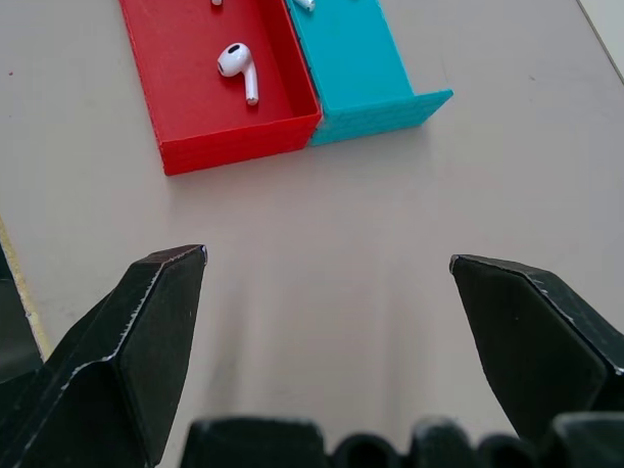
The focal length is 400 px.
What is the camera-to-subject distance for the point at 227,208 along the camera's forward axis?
190 mm

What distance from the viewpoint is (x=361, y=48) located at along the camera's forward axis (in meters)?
0.23

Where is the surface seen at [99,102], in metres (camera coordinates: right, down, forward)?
(-0.100, -0.062, 0.188)

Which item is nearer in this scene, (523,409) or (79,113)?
(523,409)

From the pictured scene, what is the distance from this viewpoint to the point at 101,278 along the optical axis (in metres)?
0.17

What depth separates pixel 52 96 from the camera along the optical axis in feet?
0.60

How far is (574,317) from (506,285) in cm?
1.4

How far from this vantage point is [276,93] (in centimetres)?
20.9

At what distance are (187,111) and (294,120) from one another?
0.187 feet

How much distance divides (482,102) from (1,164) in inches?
10.16

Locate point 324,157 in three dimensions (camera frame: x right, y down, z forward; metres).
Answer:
(0.006, -0.039, 0.209)

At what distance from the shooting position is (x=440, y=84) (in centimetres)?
24.4

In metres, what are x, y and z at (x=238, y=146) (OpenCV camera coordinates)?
(-0.033, -0.039, 0.180)

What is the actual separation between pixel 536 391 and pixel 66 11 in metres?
0.24

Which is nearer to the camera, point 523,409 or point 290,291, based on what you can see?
point 523,409

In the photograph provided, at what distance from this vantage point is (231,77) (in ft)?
0.67

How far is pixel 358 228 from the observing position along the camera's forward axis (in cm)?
20.3

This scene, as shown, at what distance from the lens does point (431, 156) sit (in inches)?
8.94

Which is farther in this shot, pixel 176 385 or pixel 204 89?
pixel 204 89

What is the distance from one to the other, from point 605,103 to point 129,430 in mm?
348

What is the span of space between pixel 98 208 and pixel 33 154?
3.7 cm
